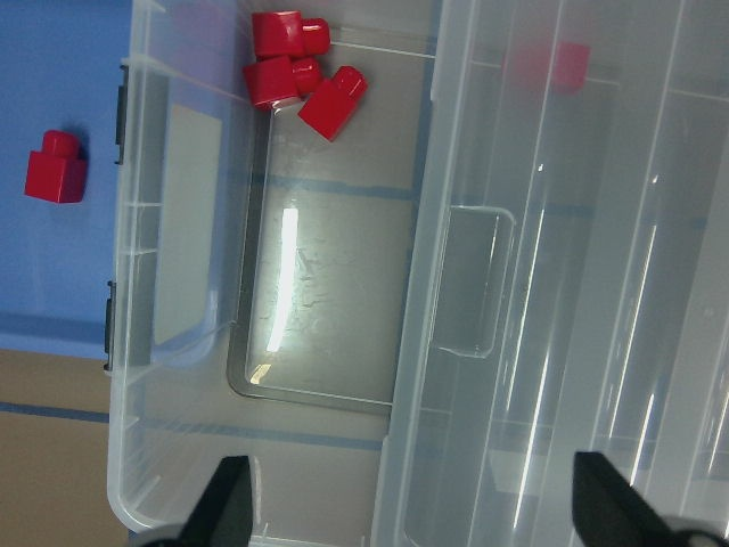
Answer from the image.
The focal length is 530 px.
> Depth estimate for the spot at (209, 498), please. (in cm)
12.2
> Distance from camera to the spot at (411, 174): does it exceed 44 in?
no
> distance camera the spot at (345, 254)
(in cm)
46.2
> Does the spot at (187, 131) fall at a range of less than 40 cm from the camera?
yes
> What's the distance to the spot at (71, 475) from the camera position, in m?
0.506
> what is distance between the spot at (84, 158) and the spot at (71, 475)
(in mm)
300
